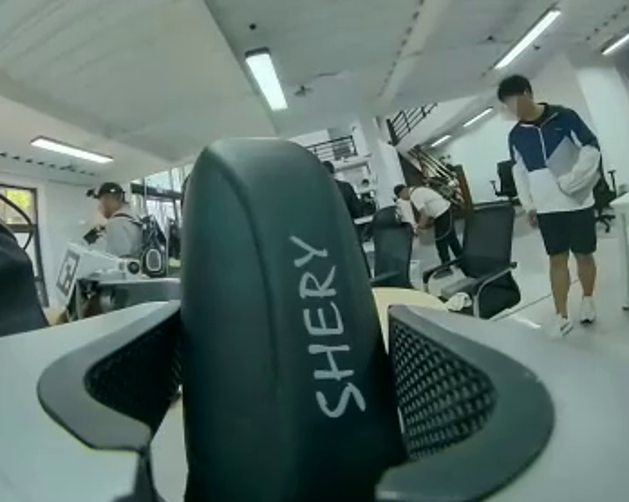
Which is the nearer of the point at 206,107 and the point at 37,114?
the point at 37,114

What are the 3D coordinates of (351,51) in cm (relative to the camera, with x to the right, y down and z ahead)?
(46.9, -214.7, 246.8)

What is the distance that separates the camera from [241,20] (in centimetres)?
161.1

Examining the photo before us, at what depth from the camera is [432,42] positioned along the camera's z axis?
2.574 metres

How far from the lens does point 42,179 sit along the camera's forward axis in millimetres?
3171

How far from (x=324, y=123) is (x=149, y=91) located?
277.3 cm

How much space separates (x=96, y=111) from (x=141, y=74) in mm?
879

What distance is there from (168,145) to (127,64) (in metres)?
2.249

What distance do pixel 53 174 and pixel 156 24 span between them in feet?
12.735

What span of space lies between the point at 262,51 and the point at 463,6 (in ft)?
7.240

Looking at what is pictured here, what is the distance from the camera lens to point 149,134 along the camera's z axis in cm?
320.6

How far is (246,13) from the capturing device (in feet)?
5.060

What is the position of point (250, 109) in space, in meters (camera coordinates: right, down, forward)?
(-0.848, -1.873, 3.229)

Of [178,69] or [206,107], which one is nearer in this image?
[178,69]

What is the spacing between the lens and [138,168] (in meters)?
4.273

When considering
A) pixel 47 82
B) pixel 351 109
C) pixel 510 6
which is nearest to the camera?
pixel 47 82

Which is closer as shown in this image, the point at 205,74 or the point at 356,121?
the point at 205,74

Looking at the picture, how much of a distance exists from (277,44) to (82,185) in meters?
4.656

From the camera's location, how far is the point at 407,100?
13.340 feet

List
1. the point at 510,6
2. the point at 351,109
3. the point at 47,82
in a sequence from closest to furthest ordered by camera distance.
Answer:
the point at 47,82 → the point at 510,6 → the point at 351,109

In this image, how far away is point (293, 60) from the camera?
2.416m

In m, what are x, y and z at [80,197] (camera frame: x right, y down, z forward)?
(-4.380, -0.754, 4.015)

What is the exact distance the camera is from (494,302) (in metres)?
1.568
